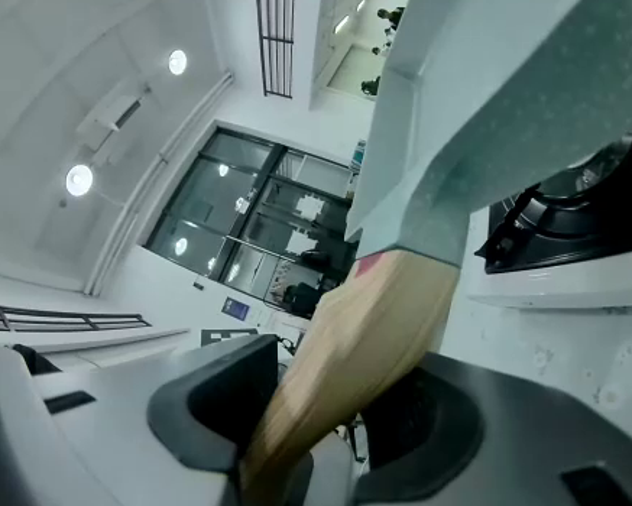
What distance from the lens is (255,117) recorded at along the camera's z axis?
451.3cm

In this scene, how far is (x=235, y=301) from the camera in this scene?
385.7 cm

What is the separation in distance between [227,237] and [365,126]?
4036 millimetres

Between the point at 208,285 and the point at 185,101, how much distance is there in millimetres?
4246

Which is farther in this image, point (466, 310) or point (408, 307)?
point (466, 310)

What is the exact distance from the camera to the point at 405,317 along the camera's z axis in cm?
6.2

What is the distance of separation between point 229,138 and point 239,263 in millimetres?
3150

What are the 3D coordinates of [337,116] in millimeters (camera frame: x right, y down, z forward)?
(512, -3236, 4600)

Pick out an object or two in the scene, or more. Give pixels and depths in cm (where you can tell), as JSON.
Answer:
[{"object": "burner", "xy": [609, 190]}, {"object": "pan", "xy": [511, 54]}, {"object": "handle", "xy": [365, 350], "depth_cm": 6.2}]

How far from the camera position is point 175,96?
3.705 meters

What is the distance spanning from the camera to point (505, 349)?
0.214m

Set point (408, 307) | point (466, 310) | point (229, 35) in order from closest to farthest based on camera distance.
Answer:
point (408, 307) → point (466, 310) → point (229, 35)

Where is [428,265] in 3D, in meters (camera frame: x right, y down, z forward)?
(0.035, 0.004, 0.063)

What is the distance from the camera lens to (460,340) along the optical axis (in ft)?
0.970

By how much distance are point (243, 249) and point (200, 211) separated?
4.362 feet

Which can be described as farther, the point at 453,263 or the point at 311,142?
the point at 311,142

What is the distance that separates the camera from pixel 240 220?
443.2 centimetres

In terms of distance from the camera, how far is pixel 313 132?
453.3 cm
